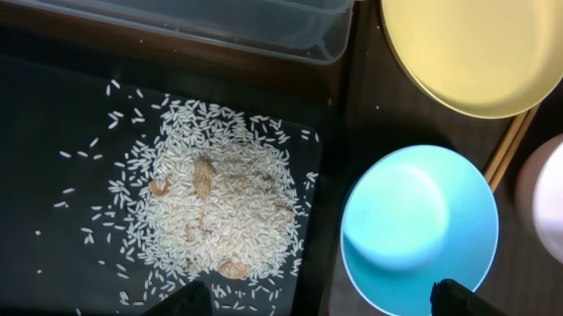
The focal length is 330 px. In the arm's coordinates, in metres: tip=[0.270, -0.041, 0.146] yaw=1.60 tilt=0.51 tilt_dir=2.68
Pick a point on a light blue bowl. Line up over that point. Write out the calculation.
Light blue bowl: pixel (419, 227)
Going straight down, the gripper lands at: (266, 225)
Gap right in the image ~ 0.123 m
Gap up in the image ~ -0.006 m
Image right, in the arm's axes = (cos(yaw), sin(yaw)) = (cos(1.60), sin(1.60)) = (-0.029, 1.000)
Image up, in the arm's axes = (-sin(yaw), cos(yaw)) = (-1.000, -0.029)
Move = gap right * image right + gap up * image up = 0.123 * (-0.029, 1.000) + (-0.006) * (-1.000, -0.029) = (0.002, 0.123) m
Target = tip + move = (0.270, -0.041) + (0.002, 0.123) = (0.272, 0.082) m
Length of the move = sqrt(0.002**2 + 0.123**2) = 0.123 m
Already lined up (within 0.02 m)? 0.123 >= 0.02, so no
